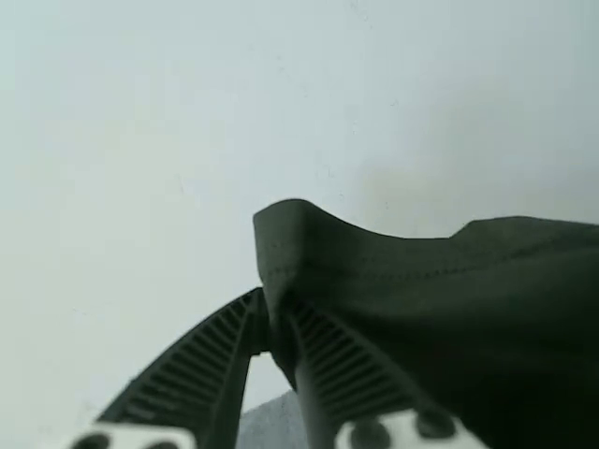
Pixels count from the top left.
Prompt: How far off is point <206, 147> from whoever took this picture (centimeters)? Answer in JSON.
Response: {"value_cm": 33.3}

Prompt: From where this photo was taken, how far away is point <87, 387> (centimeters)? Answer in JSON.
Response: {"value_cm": 32.2}

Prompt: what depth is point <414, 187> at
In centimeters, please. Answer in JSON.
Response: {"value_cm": 30.7}

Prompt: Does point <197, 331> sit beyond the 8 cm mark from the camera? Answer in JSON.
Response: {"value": true}

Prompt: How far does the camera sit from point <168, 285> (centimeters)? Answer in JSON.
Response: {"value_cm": 32.1}

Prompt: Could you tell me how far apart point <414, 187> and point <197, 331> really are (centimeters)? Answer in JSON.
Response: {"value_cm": 23.4}

